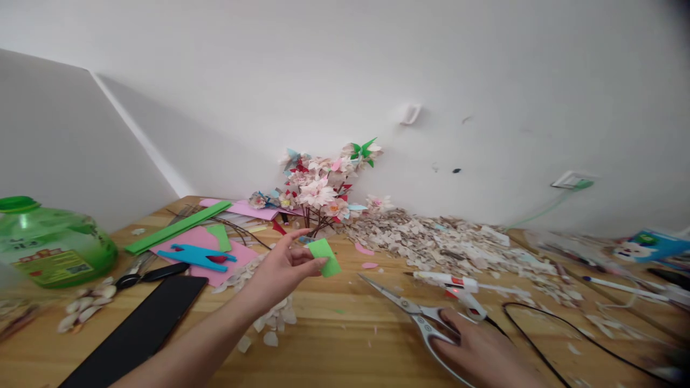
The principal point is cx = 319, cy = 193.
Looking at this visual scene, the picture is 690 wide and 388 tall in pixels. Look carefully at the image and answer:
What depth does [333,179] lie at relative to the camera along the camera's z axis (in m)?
0.471

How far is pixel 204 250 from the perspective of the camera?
0.367m

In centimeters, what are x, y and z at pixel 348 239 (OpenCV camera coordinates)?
(8.2, 17.5, 48.9)

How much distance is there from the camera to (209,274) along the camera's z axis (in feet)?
1.092

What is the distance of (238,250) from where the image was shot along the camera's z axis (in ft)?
1.308

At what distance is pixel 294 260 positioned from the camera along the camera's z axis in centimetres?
24.0

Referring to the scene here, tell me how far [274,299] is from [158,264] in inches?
12.97

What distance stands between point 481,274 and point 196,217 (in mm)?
777

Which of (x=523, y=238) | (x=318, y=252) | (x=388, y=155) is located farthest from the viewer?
(x=523, y=238)

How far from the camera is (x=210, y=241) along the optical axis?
0.405m

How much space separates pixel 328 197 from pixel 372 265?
9.66 inches

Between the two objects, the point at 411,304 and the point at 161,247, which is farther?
the point at 161,247

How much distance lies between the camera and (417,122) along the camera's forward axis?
480 millimetres

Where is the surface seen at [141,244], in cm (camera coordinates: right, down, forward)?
(-40.1, 15.2, 38.4)

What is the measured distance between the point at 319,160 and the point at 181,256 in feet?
1.355

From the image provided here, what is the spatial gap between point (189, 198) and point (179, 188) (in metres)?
0.056

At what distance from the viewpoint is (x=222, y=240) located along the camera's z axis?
411mm

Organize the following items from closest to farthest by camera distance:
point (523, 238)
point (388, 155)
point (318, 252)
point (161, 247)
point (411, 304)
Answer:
point (318, 252) < point (411, 304) < point (161, 247) < point (388, 155) < point (523, 238)

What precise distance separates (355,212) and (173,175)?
0.599 metres

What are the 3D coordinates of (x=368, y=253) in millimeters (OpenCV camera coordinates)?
(128, 208, 451)

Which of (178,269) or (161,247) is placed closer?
(178,269)

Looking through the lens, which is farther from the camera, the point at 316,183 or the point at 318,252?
the point at 316,183

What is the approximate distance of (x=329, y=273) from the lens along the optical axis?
22.8 cm
